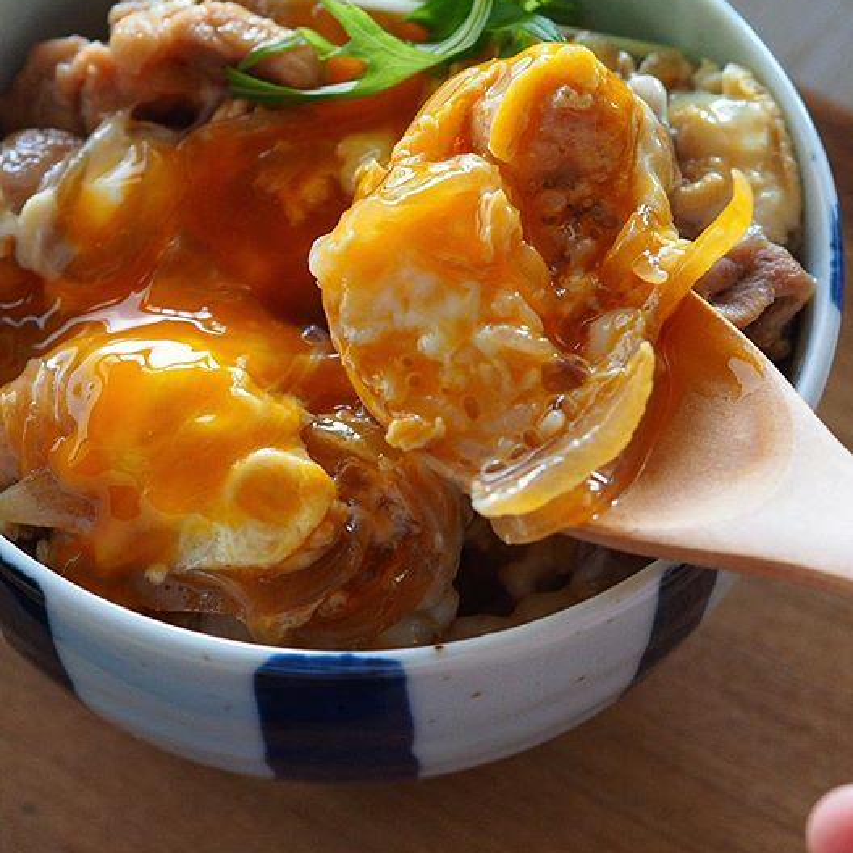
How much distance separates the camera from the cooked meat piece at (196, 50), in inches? The cooked meat piece at (196, 50) appears at a camera distance of 14.8 in.
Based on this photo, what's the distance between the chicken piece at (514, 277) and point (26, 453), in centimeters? From the chicken piece at (514, 277) to point (26, 453) it is 7.5 cm.
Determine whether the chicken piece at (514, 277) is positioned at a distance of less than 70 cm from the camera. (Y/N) Y
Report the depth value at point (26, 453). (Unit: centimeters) The camera is separated from point (26, 453) by 34.2 cm.
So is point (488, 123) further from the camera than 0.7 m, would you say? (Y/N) N
